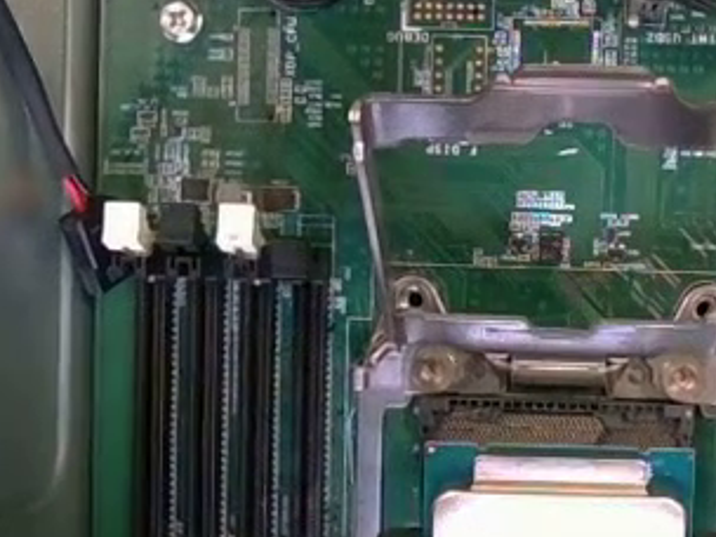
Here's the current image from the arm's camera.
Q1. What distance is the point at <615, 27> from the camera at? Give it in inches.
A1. The depth is 6.8 inches.

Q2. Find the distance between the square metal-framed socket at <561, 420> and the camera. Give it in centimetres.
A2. The square metal-framed socket at <561, 420> sits about 16.6 centimetres away.

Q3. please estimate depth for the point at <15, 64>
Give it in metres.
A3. That's 0.164 metres.

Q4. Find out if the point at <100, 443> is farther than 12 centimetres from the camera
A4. Yep.

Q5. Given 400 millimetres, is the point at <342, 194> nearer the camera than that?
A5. Yep.

